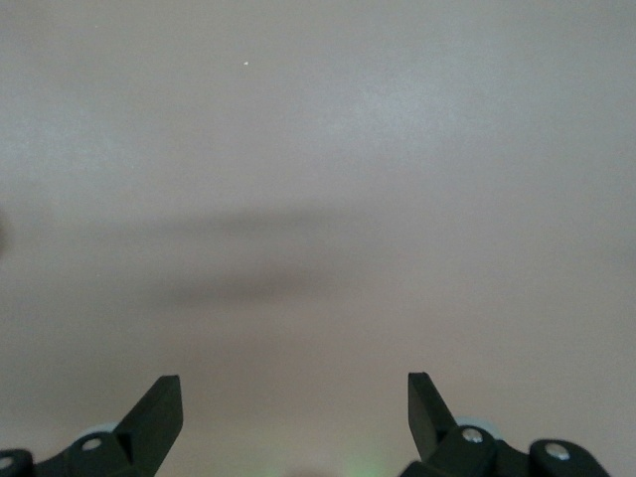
The camera depth at the spot at pixel (193, 279) is 60.1 centimetres.
The straight-line distance between the spot at pixel (316, 262) and the spot at pixel (97, 230) is 34.2 centimetres.
The direct distance between the spot at pixel (427, 443) and the spot at pixel (66, 177) works out to 63.6 centimetres.
When the spot at pixel (444, 419) and the spot at pixel (97, 230) are compared by camera distance, the farther is the spot at pixel (97, 230).
Of the pair the spot at pixel (93, 50) and the spot at pixel (427, 443), the one farther out is the spot at pixel (93, 50).
From the look of it, the spot at pixel (66, 177) is 57.5 centimetres from the camera.
The spot at pixel (316, 262) lies at roughly 58.6 centimetres from the camera.
The spot at pixel (193, 279) and the spot at pixel (93, 50) sit about 35.6 centimetres from each other.
